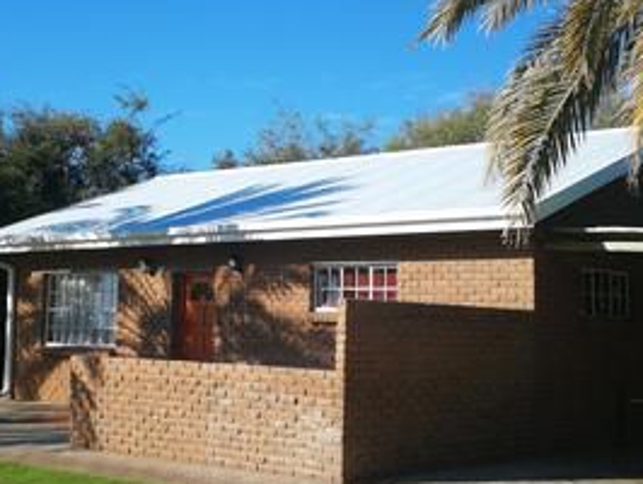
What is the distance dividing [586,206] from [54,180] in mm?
21983

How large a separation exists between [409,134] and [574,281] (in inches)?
1414

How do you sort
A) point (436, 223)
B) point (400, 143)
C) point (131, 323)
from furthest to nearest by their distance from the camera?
point (400, 143) > point (131, 323) > point (436, 223)

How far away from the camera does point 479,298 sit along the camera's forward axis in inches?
615

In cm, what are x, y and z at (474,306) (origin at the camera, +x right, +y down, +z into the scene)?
(192, 80, 1529)

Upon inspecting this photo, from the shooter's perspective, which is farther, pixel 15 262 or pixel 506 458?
pixel 15 262

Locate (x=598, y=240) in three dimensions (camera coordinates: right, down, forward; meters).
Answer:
(3.31, -0.02, 14.60)

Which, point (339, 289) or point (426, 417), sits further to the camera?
point (339, 289)

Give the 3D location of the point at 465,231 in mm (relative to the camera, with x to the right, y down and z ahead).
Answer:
(1829, -144, 15486)

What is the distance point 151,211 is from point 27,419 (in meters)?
4.77

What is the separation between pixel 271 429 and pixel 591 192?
5.85m

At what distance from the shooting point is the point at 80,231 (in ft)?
69.3

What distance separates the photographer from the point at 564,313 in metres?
15.6

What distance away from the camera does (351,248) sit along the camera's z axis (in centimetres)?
1730

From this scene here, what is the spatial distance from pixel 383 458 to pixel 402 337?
1271mm

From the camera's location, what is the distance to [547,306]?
1531 cm

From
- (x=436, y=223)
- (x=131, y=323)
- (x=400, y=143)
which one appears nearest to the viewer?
(x=436, y=223)

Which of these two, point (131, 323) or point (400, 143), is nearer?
point (131, 323)

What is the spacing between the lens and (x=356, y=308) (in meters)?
12.4

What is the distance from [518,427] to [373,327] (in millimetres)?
3138

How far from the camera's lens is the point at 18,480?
12138 millimetres

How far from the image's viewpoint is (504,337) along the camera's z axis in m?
14.5

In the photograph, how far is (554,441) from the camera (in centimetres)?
1536
